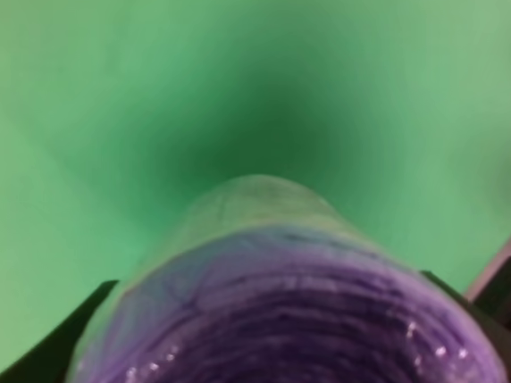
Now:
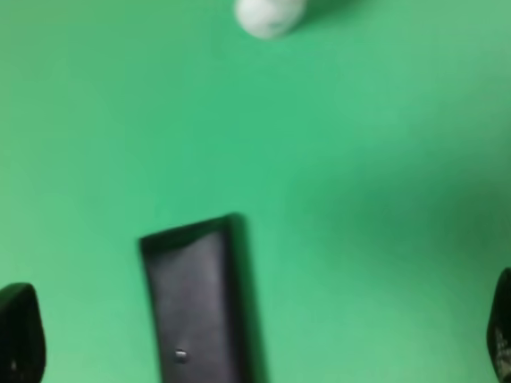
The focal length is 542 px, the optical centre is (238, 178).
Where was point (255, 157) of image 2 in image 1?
out of view
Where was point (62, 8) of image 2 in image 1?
out of view
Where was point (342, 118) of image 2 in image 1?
out of view
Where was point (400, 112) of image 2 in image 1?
[19, 100]
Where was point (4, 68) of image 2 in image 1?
out of view
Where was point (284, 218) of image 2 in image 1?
out of view
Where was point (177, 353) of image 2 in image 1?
out of view
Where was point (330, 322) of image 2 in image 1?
out of view
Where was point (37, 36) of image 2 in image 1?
out of view
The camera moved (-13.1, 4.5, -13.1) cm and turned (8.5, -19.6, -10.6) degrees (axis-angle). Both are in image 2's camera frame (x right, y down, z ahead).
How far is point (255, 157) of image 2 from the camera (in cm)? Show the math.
Match in image 1: out of view, so can't triangulate
Depth by eye ≈ 40.9 cm
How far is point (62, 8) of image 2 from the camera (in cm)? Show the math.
Match in image 1: out of view, so can't triangulate
Depth by eye ≈ 39.0 cm
